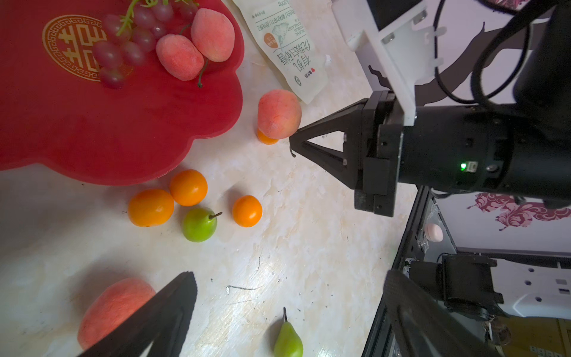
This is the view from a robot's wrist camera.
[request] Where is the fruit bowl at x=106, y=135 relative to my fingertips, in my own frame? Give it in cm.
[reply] 14.9 centimeters to the left / 3.7 centimeters up / 10.0 centimeters forward
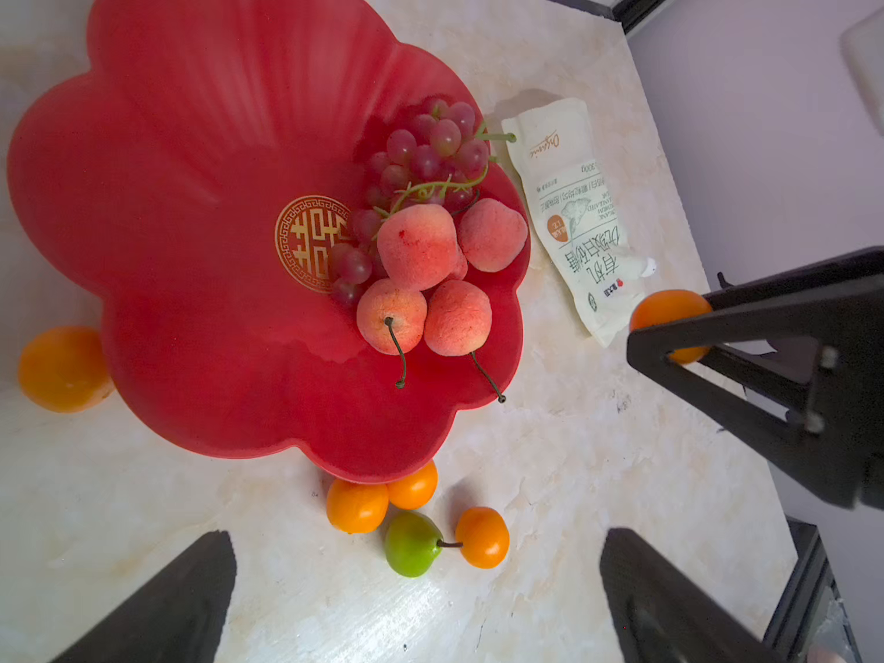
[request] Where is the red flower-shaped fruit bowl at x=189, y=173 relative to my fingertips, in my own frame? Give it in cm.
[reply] 11.3 centimeters to the left / 6.6 centimeters up / 15.3 centimeters forward
